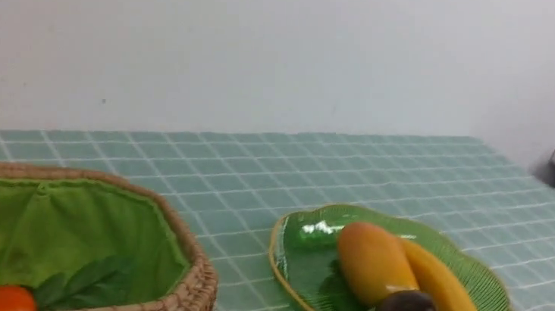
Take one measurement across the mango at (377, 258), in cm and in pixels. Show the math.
Real size ≈ 6.1 cm
Opposite edges: (342, 273), (402, 248)
Apparent size = √((402 - 342)² + (273 - 248)²) = 65 px
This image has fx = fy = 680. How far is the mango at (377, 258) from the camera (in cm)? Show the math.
Distance from the camera = focal length × real size / apparent size = 680 × 6.1 / 65 = 63.8 cm
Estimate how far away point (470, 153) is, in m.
1.138
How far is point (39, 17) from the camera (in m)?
0.693
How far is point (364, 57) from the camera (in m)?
0.962
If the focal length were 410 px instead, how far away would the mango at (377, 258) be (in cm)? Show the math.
Distance from the camera = focal length × real size / apparent size = 410 × 6.1 / 65 = 38.5 cm
